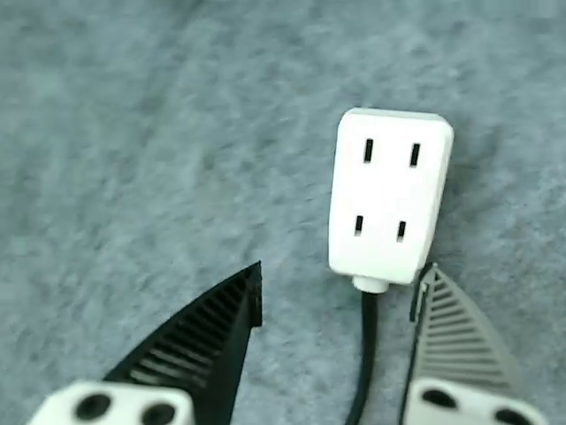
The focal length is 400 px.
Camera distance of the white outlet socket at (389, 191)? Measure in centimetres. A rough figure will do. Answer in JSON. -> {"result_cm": 12}
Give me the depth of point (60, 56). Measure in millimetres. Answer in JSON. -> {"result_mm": 132}
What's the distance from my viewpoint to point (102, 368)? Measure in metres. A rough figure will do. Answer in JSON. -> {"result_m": 0.17}
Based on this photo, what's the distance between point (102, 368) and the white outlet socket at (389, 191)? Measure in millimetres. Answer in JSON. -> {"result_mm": 143}
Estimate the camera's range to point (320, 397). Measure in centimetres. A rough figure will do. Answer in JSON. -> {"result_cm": 16}
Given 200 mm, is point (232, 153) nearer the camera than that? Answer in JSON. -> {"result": true}
